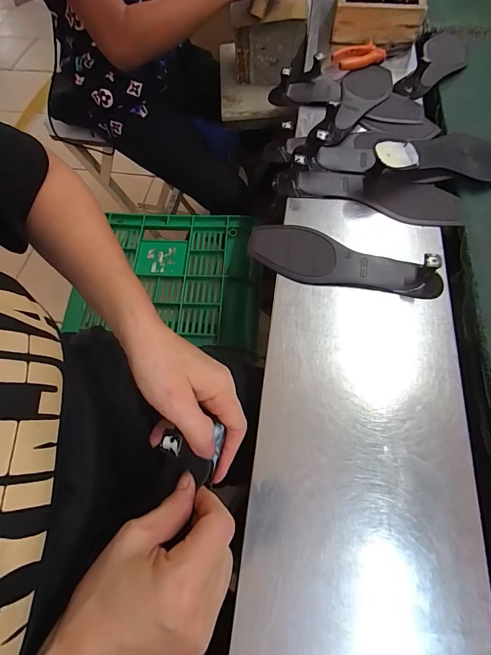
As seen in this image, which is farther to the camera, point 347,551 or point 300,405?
point 300,405

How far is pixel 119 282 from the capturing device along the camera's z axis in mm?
287

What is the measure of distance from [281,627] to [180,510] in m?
0.136

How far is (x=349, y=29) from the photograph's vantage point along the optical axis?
611mm

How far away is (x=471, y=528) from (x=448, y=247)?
31.8 cm

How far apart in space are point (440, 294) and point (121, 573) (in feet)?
1.328

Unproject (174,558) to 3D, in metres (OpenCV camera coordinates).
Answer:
(-0.043, 0.133, 0.219)

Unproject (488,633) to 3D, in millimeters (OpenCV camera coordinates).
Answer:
(181, 226, 307)

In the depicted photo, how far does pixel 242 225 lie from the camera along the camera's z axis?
732mm

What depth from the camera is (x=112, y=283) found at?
0.283 meters

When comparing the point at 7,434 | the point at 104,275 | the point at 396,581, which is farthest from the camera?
the point at 396,581

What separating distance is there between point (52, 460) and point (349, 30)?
0.814 metres

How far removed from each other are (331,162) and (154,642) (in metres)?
0.529

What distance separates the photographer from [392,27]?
0.603 meters

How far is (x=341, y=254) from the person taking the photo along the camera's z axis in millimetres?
430

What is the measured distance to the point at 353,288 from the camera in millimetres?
425

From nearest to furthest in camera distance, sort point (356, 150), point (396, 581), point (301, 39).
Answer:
point (396, 581) → point (356, 150) → point (301, 39)

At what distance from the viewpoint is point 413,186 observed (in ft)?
1.585

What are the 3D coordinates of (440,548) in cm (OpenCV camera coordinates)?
(15.8, 17.7, 32.4)

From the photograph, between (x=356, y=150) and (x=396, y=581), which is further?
(x=356, y=150)

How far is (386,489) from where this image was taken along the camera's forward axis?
0.340 m

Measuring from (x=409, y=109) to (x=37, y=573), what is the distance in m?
0.705

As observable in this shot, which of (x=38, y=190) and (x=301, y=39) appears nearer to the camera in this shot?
(x=38, y=190)
